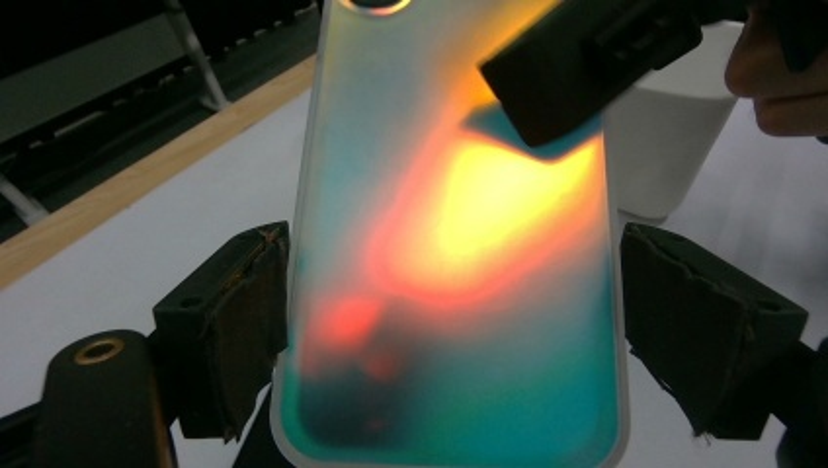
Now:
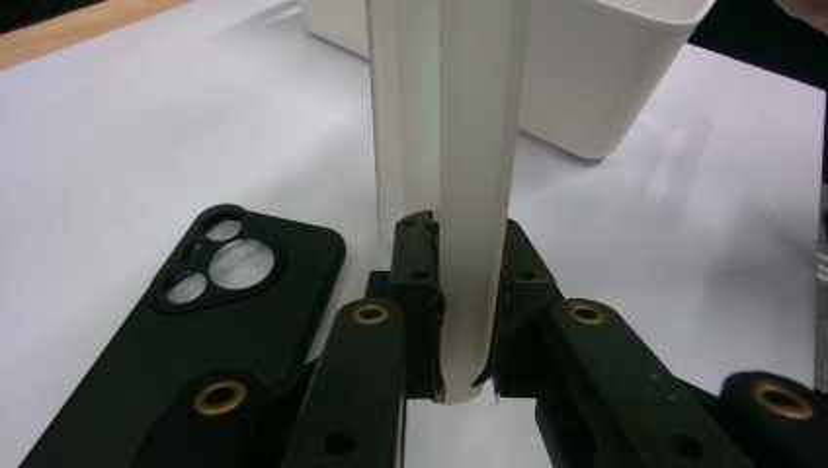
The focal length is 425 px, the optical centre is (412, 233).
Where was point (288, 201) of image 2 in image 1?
hidden
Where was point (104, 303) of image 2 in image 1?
hidden
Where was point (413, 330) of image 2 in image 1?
on the gripper
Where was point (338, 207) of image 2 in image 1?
hidden
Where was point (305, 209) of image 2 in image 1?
hidden
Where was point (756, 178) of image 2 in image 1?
out of view
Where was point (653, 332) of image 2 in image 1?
hidden
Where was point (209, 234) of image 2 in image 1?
hidden
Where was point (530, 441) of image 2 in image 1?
out of view
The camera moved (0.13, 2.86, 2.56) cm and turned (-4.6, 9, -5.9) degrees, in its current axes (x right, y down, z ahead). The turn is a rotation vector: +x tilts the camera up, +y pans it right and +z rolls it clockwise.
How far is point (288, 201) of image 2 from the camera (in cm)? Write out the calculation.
Same point in image 1: hidden, so can't triangulate
Depth by eye ≈ 23.4 cm
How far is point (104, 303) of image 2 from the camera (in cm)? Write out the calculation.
Same point in image 1: hidden, so can't triangulate
Depth by eye ≈ 18.7 cm
